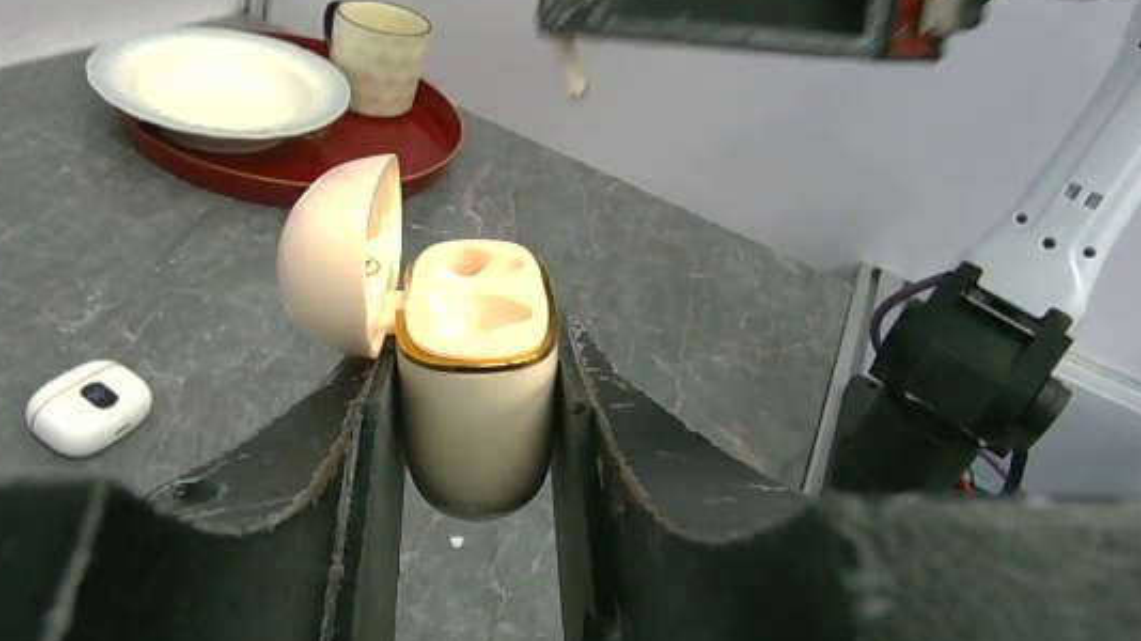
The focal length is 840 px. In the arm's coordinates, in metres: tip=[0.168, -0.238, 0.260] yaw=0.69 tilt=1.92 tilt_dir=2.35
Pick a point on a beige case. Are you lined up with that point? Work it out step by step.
Beige case: pixel (475, 430)
Going straight down, the gripper lands at: (483, 334)
Error right in the image: about -0.004 m
Error up in the image: about -0.037 m
Image right, in the arm's axes = (cos(yaw), sin(yaw)) = (cos(0.69), sin(0.69)) = (0.771, 0.637)
Image up, in the arm's axes = (-sin(yaw), cos(yaw)) = (-0.637, 0.771)
Move = error right * image right + error up * image up = -0.004 * (0.771, 0.637) + (-0.037) * (-0.637, 0.771) = (0.020, -0.031) m
Target = tip + move = (0.168, -0.238) + (0.020, -0.031) = (0.188, -0.269) m
Length of the move = sqrt(0.020^2 + (-0.031)^2) = 0.037 m
Lined up (within 0.02 m)? 0.037 >= 0.02, so no
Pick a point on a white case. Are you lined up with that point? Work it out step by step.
White case: pixel (88, 407)
Going straight down, the gripper lands at: (483, 334)
Error right in the image: about -0.149 m
Error up in the image: about 0.184 m, ignoring height (the point only appears below the landing spot because of the viewpoint)
Image right, in the arm's axes = (cos(yaw), sin(yaw)) = (cos(0.69), sin(0.69)) = (0.771, 0.637)
Image up, in the arm's axes = (-sin(yaw), cos(yaw)) = (-0.637, 0.771)
Move = error right * image right + error up * image up = -0.149 * (0.771, 0.637) + 0.184 * (-0.637, 0.771) = (-0.232, 0.047) m
Target = tip + move = (0.168, -0.238) + (-0.232, 0.047) = (-0.064, -0.191) m
Length of the move = sqrt((-0.232)^2 + 0.047^2) = 0.237 m
Lined up (within 0.02 m)? 0.237 >= 0.02, so no
